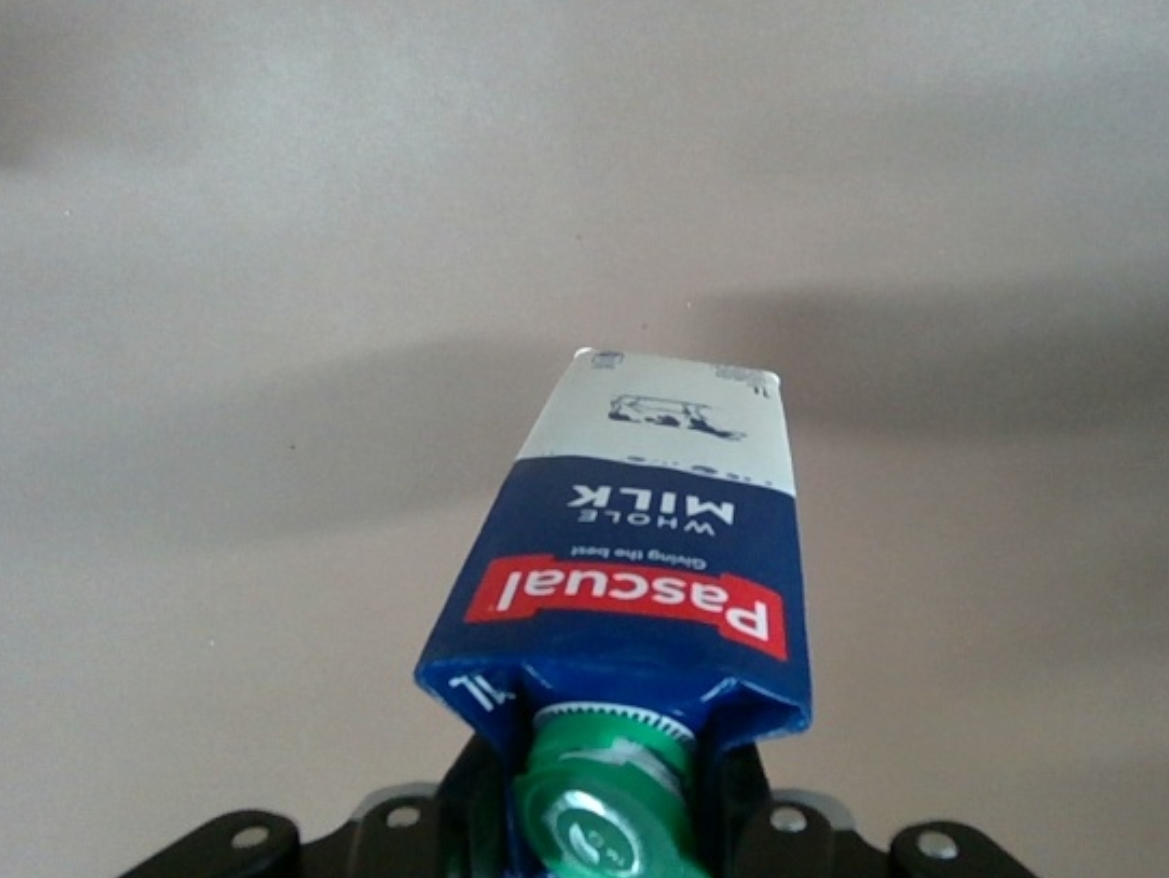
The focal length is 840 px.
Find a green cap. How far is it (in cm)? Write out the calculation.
Location: (602, 788)
Edges: (524, 832), (687, 809)
Apparent size = sqrt((687 - 524)**2 + (832 - 809)**2) = 165 px
Real size ~ 2.7 cm
Depth = focal length * real size / apparent size = 840 * 2.7 / 165 = 13.7 cm
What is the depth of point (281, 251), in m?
0.434
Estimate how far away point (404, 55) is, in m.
0.399
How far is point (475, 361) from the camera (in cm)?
45.7
